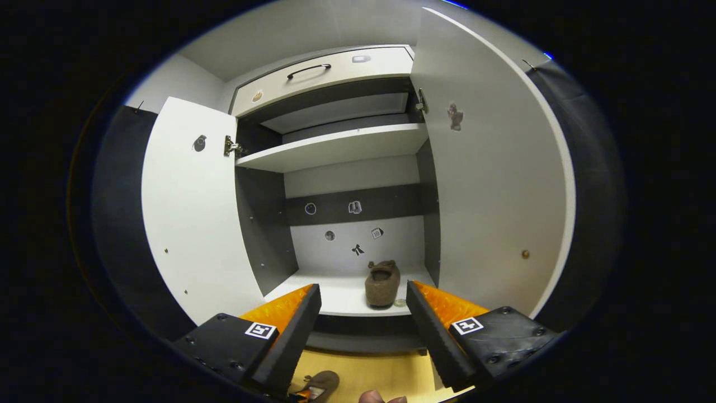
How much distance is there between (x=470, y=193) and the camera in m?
0.184

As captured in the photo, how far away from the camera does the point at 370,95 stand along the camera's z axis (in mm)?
399

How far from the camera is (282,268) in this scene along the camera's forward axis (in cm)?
55.8

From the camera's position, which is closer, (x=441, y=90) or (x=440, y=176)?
(x=441, y=90)

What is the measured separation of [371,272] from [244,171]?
19.06 inches

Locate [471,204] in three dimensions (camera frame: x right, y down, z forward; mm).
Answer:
(134, -3, 183)

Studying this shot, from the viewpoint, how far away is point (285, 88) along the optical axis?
1.054 ft

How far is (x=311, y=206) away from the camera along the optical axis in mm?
657

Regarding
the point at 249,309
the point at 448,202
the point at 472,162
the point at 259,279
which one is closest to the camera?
the point at 472,162

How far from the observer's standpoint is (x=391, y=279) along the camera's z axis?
416 mm

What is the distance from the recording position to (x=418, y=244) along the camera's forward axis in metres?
0.609

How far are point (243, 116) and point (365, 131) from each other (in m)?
0.344

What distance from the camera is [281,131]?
0.573m

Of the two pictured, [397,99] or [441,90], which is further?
[397,99]

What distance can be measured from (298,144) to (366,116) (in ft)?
1.058

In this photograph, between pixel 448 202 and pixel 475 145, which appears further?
pixel 448 202

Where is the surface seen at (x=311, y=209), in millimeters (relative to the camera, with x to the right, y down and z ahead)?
(-178, 13, 657)

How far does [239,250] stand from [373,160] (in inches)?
21.07

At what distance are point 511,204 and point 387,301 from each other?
36.8cm

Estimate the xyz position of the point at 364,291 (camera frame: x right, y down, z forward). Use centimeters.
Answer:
(1.6, 28.3, 47.0)

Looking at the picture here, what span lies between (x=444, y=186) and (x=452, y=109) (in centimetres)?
14.0

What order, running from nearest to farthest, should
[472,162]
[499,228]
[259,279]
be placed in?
[499,228]
[472,162]
[259,279]

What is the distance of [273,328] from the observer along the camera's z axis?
0.213 ft
